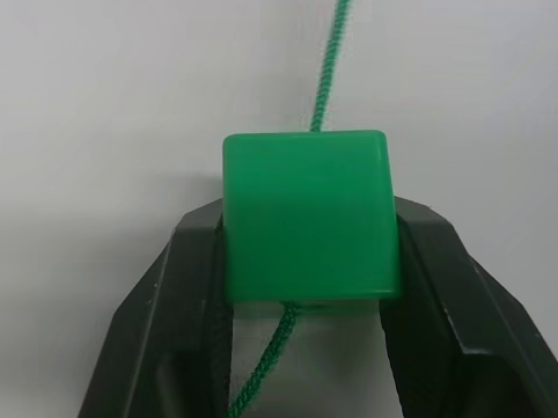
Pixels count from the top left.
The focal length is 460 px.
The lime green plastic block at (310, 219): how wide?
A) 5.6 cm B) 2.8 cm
B)
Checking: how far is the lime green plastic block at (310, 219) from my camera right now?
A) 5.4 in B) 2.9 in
B)
